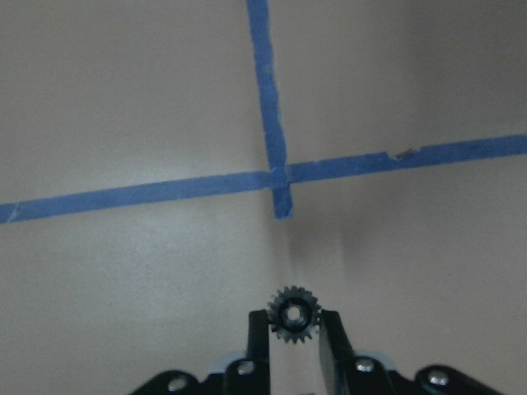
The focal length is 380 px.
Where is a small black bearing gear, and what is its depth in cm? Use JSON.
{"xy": [293, 313], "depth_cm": 16.6}
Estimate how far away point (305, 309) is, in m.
0.16
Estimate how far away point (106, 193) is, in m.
0.20
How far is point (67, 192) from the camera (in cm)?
19.7
